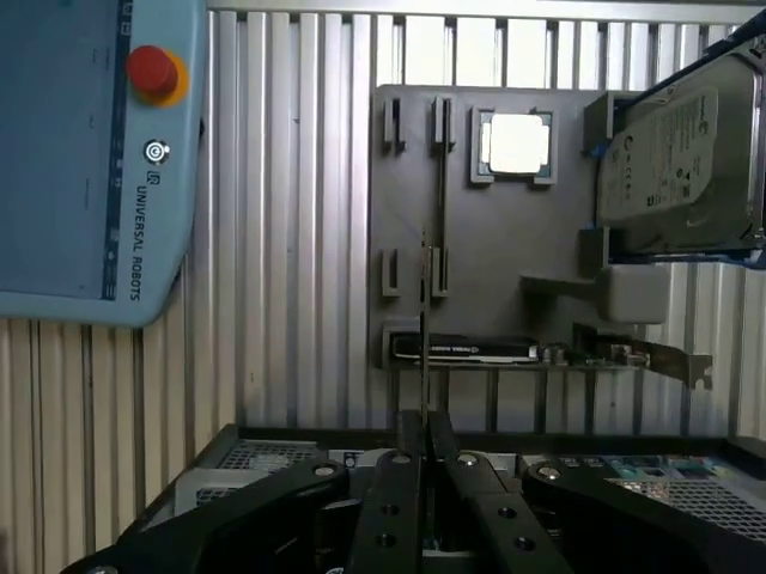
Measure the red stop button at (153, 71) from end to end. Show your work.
Physical span ~ 3.1 cm
Opposite edges: (126, 71), (177, 71)
Span in the image = 177 - 126 = 51 px
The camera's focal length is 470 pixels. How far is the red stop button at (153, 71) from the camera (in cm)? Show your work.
Distance from the camera = focal length * physical span / span in the image = 470 * 3.1 / 51 = 28.6 cm
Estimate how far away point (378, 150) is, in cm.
35.9
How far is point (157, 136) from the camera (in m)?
0.319
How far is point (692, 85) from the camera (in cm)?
25.6
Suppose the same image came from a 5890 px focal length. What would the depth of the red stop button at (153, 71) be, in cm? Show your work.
Distance from the camera = focal length * physical span / span in the image = 5890 * 3.1 / 51 = 358.0 cm
